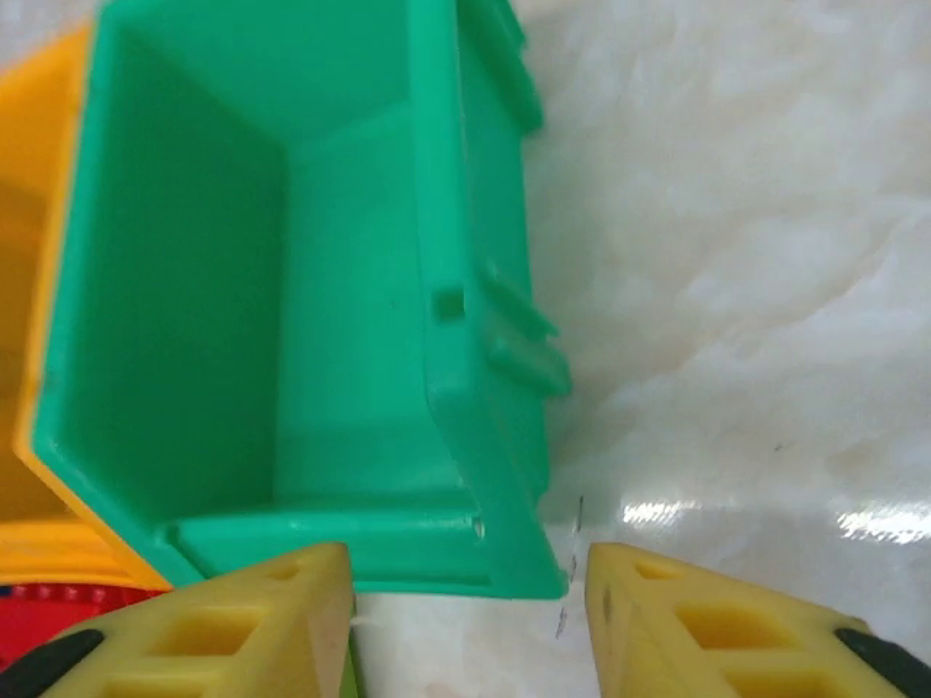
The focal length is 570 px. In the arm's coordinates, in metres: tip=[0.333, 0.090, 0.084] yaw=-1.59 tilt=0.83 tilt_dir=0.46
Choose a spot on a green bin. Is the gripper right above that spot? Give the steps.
Green bin: at (298, 356)
Spot straight below the gripper: (537, 556)
Error right in the picture ≈ -0.102 m
Error up in the picture ≈ 0.064 m
Picture right, in the arm's axes = (cos(yaw), sin(yaw)) = (cos(-1.59), sin(-1.59)) = (-0.019, -1.000)
Picture up, in the arm's axes = (-sin(yaw), cos(yaw)) = (1.000, -0.019)
Move = error right * picture right + error up * picture up = -0.102 * (-0.019, -1.000) + 0.064 * (1.000, -0.019) = (0.066, 0.101) m
New position = tip + move = (0.333, 0.090) + (0.066, 0.101) = (0.399, 0.191) m
Length of the move = sqrt(0.066^2 + 0.101^2) = 0.121 m
Lined up (within 0.02 m)? 0.121 >= 0.02, so no
